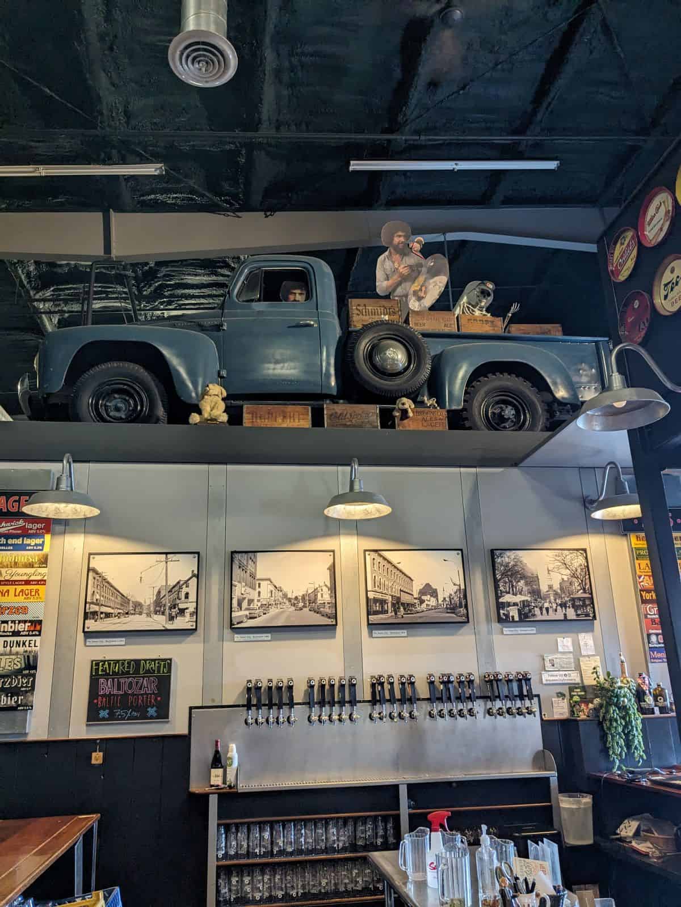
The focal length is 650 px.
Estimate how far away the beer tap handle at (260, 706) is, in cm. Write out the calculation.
Opposite edges: (258, 679), (260, 726)
Real size ≈ 35.3 cm
Size in the image = √((260 - 258)² + (726 - 679)²) = 47 px
Depth = focal length · real size / size in the image = 650 · 35.3 / 47 = 488.2 cm
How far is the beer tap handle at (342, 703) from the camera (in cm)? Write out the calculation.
Opposite edges: (342, 677), (341, 722)
Real size ≈ 34.1 cm
Size in the image = √((342 - 341)² + (722 - 677)²) = 45 px
Depth = focal length · real size / size in the image = 650 · 34.1 / 45 = 492.6 cm
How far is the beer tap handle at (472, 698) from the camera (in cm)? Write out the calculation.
Opposite edges: (470, 673), (472, 717)
Real size ≈ 34.4 cm
Size in the image = √((472 - 470)² + (717 - 673)²) = 44 px
Depth = focal length · real size / size in the image = 650 · 34.4 / 44 = 508.2 cm
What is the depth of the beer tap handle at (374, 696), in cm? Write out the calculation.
Opposite edges: (374, 675), (373, 722)
Real size ≈ 35.1 cm
Size in the image = √((374 - 373)² + (722 - 675)²) = 47 px
Depth = focal length · real size / size in the image = 650 · 35.1 / 47 = 485.4 cm
